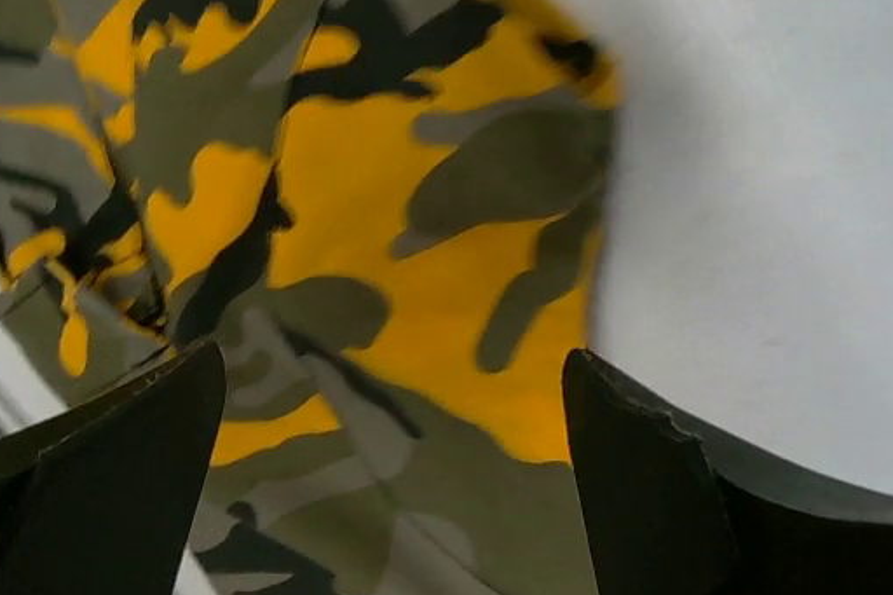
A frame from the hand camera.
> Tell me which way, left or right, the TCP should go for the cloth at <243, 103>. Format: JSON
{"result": "left"}
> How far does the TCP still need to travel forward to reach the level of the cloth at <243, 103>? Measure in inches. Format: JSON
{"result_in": 5.1}
